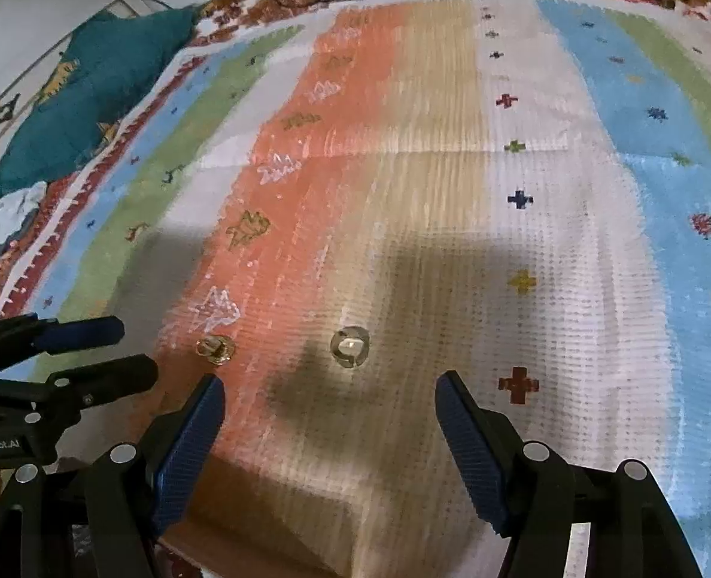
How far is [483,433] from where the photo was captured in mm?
82

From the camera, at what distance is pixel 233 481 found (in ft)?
0.552

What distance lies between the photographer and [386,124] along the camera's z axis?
28.9cm

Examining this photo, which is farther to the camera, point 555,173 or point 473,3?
point 473,3

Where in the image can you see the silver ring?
[351,347]

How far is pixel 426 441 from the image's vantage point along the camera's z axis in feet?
0.511

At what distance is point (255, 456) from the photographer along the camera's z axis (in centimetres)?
17.3

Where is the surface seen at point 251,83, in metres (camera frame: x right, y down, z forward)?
(-0.136, -0.276, 0.424)

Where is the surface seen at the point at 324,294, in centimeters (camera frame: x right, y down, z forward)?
(-1.8, 0.3, 21.5)

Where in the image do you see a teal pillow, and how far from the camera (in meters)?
(86, 100), 0.500 meters

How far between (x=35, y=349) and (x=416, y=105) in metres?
0.341

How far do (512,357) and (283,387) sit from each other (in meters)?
0.119

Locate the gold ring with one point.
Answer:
(215, 347)

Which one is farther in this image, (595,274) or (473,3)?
(473,3)

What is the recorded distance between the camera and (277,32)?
0.521 metres

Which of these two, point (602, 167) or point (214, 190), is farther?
point (214, 190)

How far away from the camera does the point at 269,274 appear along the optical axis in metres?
0.236

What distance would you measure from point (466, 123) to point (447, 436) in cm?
24.6

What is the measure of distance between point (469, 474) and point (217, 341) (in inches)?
7.03

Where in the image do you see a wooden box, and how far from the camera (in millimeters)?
(272, 575), 109 millimeters

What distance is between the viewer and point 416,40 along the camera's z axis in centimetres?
36.9
